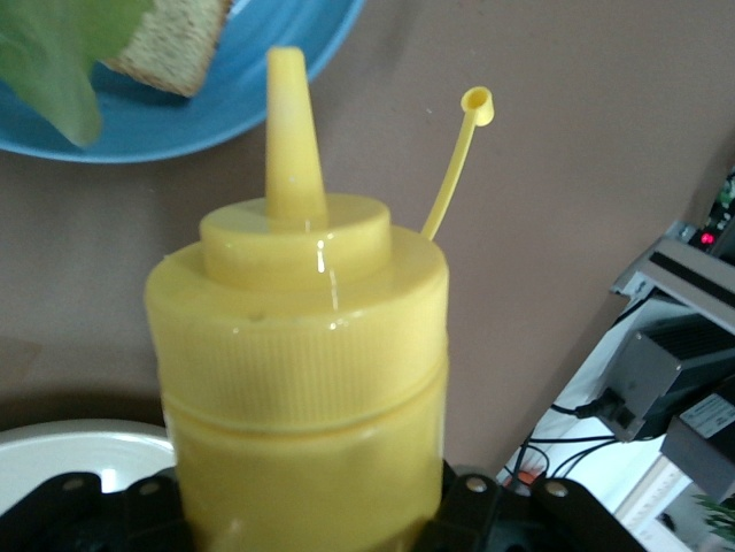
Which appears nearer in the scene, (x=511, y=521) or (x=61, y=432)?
(x=511, y=521)

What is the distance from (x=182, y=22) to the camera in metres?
0.154

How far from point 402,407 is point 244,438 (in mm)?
27

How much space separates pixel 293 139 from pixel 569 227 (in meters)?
0.310

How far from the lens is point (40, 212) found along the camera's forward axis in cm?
18.6

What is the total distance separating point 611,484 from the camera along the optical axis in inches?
28.53

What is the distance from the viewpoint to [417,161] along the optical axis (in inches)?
9.90

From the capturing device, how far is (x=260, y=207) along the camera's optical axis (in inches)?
3.44

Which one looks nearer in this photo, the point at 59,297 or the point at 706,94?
the point at 59,297

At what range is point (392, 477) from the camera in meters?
0.080

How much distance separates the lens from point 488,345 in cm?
38.1

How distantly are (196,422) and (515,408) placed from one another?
1.467ft

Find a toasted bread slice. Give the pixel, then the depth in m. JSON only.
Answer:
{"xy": [172, 47], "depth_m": 0.157}

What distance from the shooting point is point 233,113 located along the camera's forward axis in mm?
176

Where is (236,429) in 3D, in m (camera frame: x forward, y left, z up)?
(0.072, 0.022, -0.025)

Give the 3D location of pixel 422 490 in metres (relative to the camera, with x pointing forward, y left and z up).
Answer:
(0.091, -0.011, -0.044)

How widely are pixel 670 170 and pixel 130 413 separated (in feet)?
1.407

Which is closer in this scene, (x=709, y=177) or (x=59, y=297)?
(x=59, y=297)
